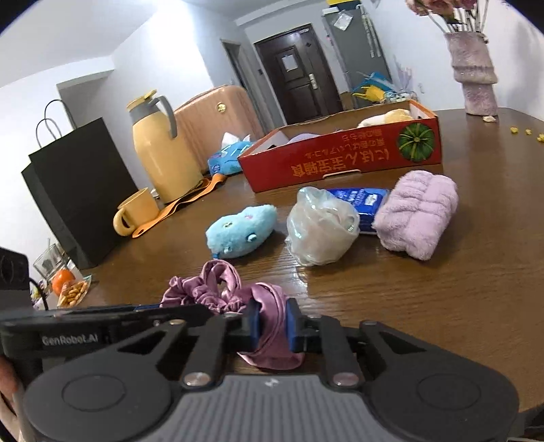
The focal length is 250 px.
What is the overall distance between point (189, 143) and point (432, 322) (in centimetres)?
78.0

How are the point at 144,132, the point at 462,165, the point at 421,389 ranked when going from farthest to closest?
the point at 144,132, the point at 462,165, the point at 421,389

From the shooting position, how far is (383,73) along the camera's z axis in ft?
7.435

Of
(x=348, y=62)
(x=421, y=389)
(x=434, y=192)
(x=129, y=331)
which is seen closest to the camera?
(x=421, y=389)

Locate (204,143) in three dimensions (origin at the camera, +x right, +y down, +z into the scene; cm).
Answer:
(-21.1, -31.4, 71.2)

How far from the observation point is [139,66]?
2.385 meters

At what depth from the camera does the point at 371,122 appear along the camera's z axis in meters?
0.437

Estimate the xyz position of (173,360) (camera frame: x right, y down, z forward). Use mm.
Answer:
(-30, 35, 68)

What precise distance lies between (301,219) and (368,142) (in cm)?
20.2

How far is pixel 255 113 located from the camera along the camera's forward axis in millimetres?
736

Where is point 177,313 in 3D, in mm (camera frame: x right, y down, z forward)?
(-48, 34, 118)

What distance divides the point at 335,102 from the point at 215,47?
248.2 centimetres

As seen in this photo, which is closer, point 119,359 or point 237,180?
point 119,359

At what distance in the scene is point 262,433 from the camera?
3.9 centimetres

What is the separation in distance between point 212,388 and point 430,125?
37.5cm

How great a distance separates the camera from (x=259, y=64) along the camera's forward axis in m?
3.911

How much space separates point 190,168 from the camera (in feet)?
2.121

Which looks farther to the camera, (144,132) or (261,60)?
(261,60)

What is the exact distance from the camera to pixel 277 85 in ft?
13.622

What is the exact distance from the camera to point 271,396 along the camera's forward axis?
4.9 cm

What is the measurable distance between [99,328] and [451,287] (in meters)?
0.221

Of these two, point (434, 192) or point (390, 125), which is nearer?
point (434, 192)

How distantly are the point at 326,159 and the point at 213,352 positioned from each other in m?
0.351
